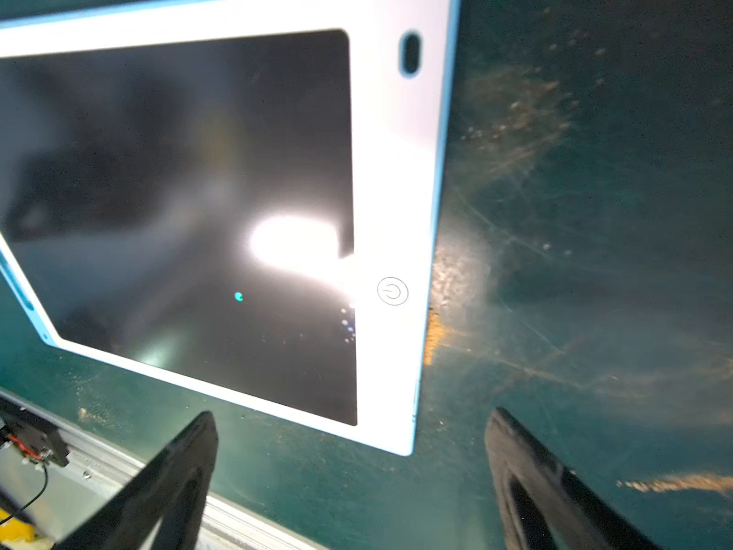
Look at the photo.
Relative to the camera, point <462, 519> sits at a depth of 0.19 meters.
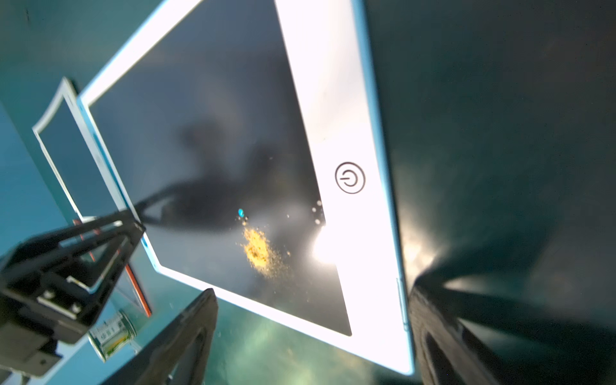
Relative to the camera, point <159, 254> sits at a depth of 0.24 meters.
